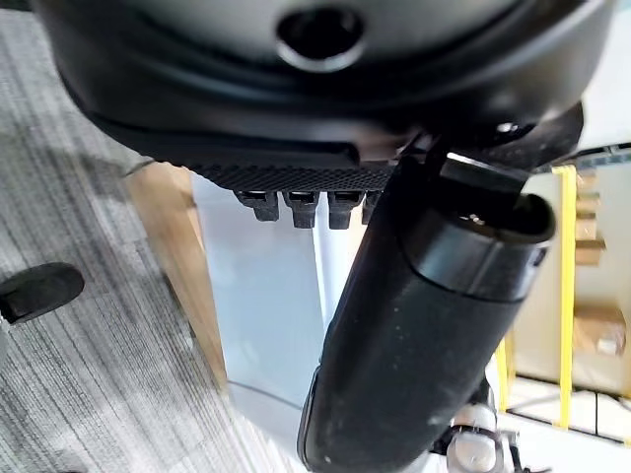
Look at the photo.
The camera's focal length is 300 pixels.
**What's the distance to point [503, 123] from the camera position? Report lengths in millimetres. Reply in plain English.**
Relative to the camera, point [503, 123] sits at a depth of 60 millimetres.

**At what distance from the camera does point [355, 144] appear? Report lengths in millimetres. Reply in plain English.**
Point [355, 144] has a depth from the camera of 67 millimetres.

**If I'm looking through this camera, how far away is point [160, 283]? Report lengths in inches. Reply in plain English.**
The camera is separated from point [160, 283] by 23.7 inches.

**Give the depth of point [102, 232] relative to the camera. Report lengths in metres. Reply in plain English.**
Looking through the camera, point [102, 232] is about 0.534 metres away.

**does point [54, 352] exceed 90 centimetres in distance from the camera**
no

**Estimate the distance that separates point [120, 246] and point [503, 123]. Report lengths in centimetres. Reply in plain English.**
Measured in 3D, the distance from point [120, 246] to point [503, 123] is 64.5 centimetres.

